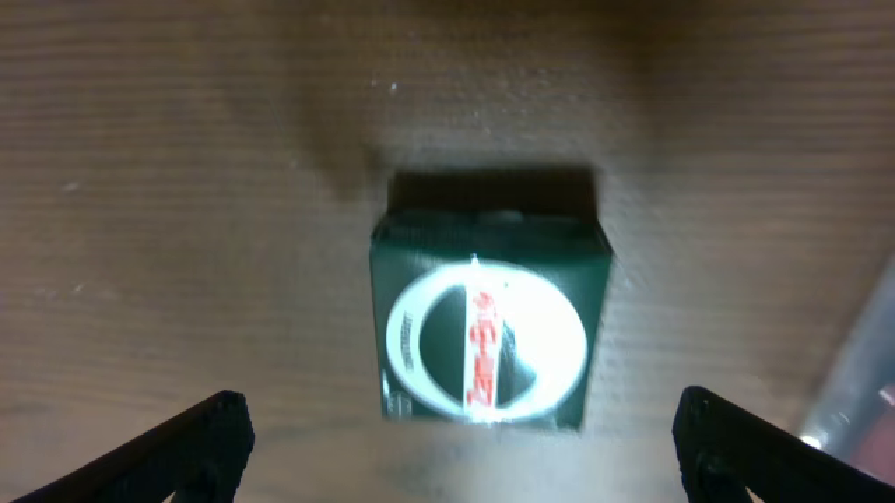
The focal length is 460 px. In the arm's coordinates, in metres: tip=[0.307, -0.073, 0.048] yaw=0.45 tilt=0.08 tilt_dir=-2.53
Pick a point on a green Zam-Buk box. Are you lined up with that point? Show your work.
Green Zam-Buk box: pixel (492, 277)
Going straight down, the gripper lands at: (457, 326)
Offset right in the picture ~ 0.009 m
Offset up in the picture ~ 0.016 m
Picture right, in the arm's axes = (cos(yaw), sin(yaw)) = (cos(0.45), sin(0.45)) = (0.900, 0.435)
Picture up, in the arm's axes = (-sin(yaw), cos(yaw)) = (-0.435, 0.900)
Move = offset right * picture right + offset up * picture up = 0.009 * (0.900, 0.435) + 0.016 * (-0.435, 0.900) = (0.001, 0.018) m
Target = tip + move = (0.307, -0.073) + (0.001, 0.018) = (0.308, -0.055) m
Distance to move = sqrt(0.001**2 + 0.018**2) = 0.018 m
Lined up (within 0.02 m)? 0.018 < 0.02, so yes
